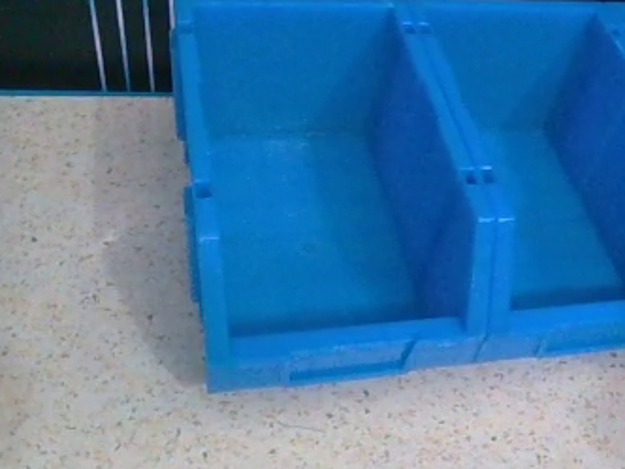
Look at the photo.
depth of the surface at (12, 177) (inches): 20.3
farther from viewpoint the surface at (339, 12) vs the surface at (223, 420): surface at (339, 12)
the surface at (339, 12) / the surface at (360, 191) distance (inches): 4.8
the surface at (398, 270) camera distance (inches): 19.1
distance from camera to the surface at (352, 366) (inches): 15.6
the surface at (469, 258) depth from viewpoint (inches): 15.0
